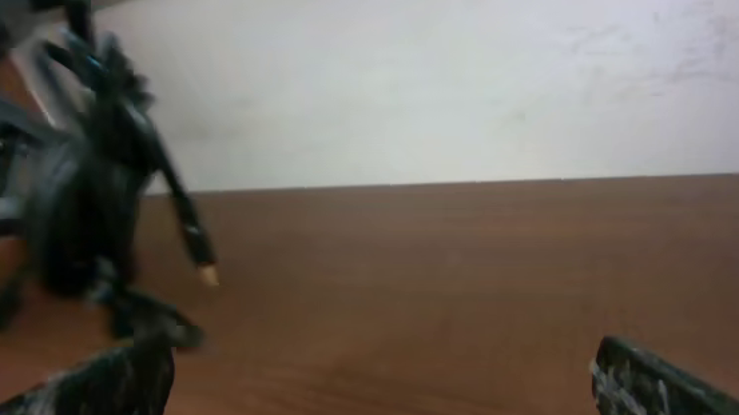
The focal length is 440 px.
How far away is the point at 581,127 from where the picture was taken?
1.866 feet

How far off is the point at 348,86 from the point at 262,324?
0.373 metres

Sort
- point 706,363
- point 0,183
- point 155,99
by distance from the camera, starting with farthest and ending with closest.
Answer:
point 155,99 → point 706,363 → point 0,183

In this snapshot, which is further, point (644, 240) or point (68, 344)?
point (68, 344)

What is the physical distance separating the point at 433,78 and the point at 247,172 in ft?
1.337

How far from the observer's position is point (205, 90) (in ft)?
2.532

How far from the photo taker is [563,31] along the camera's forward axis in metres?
0.521

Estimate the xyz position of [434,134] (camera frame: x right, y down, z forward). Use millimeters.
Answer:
(100, -112, 654)

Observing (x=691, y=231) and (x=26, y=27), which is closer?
(x=26, y=27)

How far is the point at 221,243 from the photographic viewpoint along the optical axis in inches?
27.00

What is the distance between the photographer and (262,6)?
25.66 inches

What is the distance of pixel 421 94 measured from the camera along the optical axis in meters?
0.629

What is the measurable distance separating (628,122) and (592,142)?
0.049 metres

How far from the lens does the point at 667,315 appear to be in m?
0.368

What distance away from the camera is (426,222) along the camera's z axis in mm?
600

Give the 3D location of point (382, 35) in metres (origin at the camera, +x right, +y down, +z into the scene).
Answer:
(0.020, -0.243, 0.607)

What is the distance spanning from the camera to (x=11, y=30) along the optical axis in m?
0.230

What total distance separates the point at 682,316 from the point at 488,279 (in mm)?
176

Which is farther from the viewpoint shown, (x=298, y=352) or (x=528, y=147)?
(x=528, y=147)

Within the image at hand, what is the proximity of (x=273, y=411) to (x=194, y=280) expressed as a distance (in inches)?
11.22

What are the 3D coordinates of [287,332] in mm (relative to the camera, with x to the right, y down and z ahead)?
(-86, 133, 466)

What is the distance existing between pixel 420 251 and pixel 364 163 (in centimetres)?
23.5

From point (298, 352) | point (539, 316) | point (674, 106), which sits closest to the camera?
point (539, 316)
